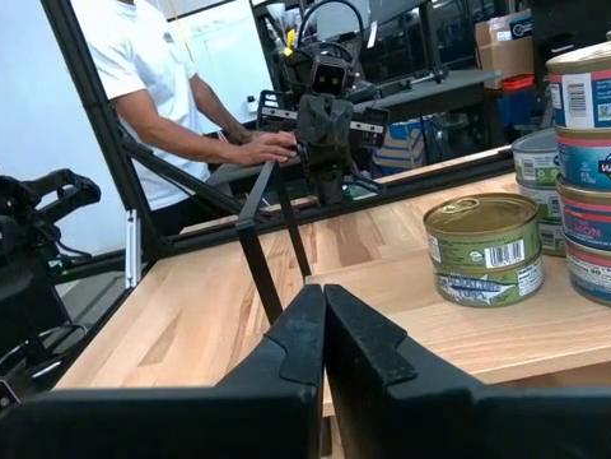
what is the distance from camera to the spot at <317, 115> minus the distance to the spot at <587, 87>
28 centimetres
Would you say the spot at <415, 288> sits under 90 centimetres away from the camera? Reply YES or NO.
YES
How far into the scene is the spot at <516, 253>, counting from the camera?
31 centimetres
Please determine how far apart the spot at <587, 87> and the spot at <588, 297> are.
15 centimetres
